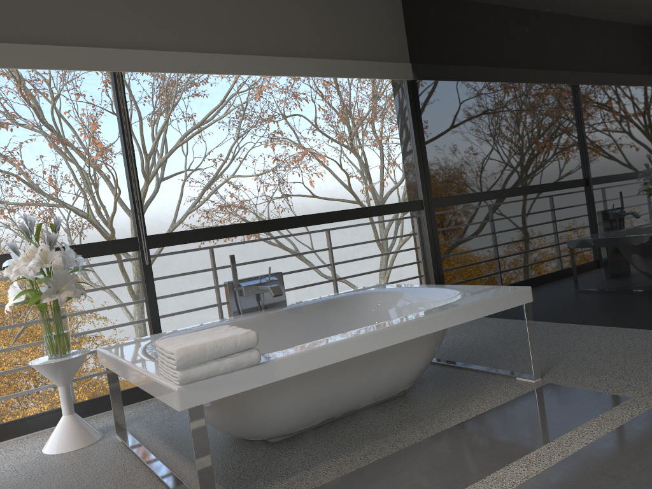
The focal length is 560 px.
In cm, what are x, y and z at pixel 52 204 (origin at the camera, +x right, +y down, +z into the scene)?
(-765, -96, 1580)

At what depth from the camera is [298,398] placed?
2.51 meters

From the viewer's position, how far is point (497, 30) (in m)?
4.35

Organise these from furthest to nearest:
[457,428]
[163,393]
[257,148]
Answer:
[257,148], [457,428], [163,393]

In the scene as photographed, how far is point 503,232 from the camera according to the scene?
4560 mm

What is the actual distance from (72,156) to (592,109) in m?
12.5

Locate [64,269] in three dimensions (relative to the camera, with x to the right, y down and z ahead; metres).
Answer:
(-1.41, 0.17, 3.04)

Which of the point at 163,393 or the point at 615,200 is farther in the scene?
the point at 615,200

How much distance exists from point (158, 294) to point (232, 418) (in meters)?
2.97

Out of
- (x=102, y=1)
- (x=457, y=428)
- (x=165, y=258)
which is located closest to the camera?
(x=457, y=428)

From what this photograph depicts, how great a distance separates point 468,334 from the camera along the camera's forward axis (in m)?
4.30

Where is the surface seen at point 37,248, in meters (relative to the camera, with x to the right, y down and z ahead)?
(-1.53, 0.05, 3.00)

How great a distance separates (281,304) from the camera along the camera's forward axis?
3734 mm

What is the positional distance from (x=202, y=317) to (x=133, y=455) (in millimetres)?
2635

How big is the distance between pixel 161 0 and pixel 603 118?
3.12 meters

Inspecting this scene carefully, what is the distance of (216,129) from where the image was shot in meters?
5.90

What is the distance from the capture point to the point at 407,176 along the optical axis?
9.50m

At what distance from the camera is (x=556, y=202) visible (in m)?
4.13

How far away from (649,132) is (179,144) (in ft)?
48.6

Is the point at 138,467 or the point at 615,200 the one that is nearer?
the point at 138,467

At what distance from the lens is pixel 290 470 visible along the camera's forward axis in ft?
7.65

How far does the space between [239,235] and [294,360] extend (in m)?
2.11

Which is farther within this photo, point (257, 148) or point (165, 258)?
point (257, 148)
